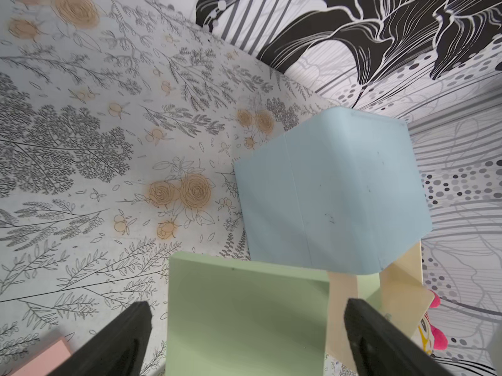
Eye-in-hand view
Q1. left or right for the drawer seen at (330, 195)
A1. right

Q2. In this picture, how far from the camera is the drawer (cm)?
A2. about 17.6 cm

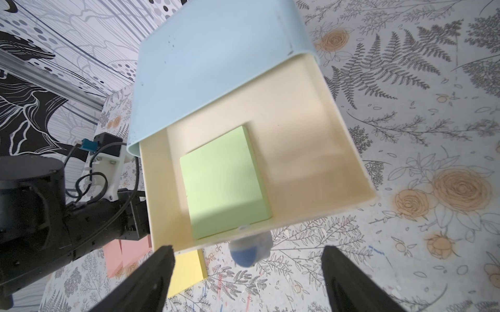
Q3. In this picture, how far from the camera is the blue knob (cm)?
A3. about 11.6 cm

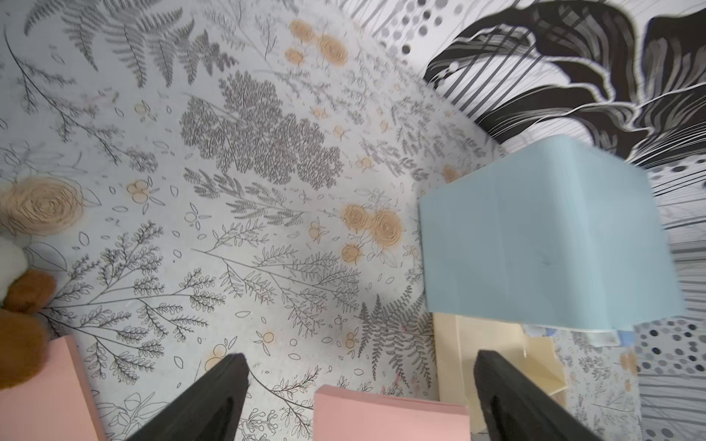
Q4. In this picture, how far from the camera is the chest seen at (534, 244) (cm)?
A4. about 18.8 cm

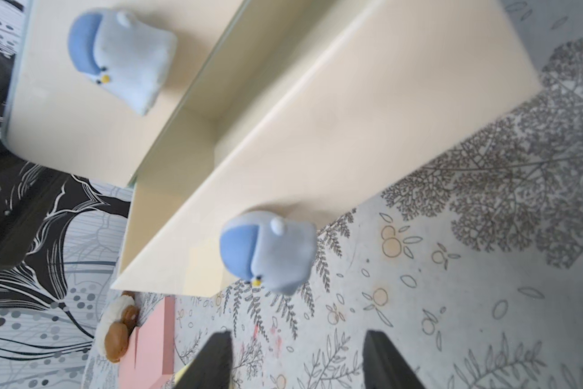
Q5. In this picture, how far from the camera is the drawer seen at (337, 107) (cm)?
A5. about 8.1 cm

